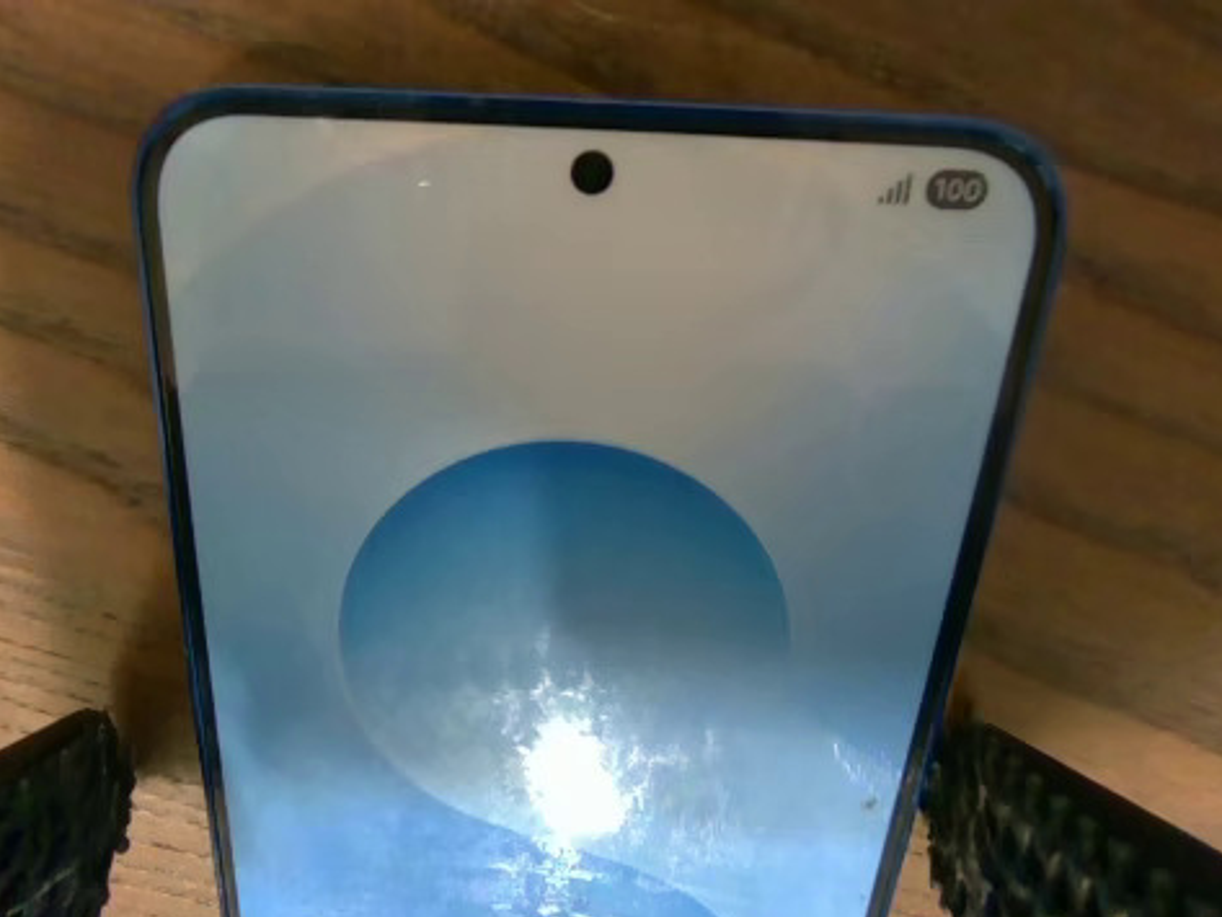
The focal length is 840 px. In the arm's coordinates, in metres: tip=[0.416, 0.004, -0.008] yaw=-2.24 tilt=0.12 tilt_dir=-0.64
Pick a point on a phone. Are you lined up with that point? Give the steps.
Phone: at (595, 350)
Going straight down, the gripper lands at: (527, 763)
Error right in the picture ~ 0.006 m
Error up in the picture ~ 0.049 m
Picture right, in the arm's axes = (cos(yaw), sin(yaw)) = (cos(-2.24), sin(-2.24)) = (-0.620, -0.784)
Picture up, in the arm's axes = (-sin(yaw), cos(yaw)) = (0.784, -0.620)
Move = error right * picture right + error up * picture up = 0.006 * (-0.620, -0.784) + 0.049 * (0.784, -0.620) = (0.035, -0.035) m
New position = tip + move = (0.416, 0.004) + (0.035, -0.035) = (0.451, -0.031) m
Distance to move = sqrt(0.035**2 + (-0.035)**2) = 0.049 m
Lined up (within 0.02 m)? 0.049 >= 0.02, so no
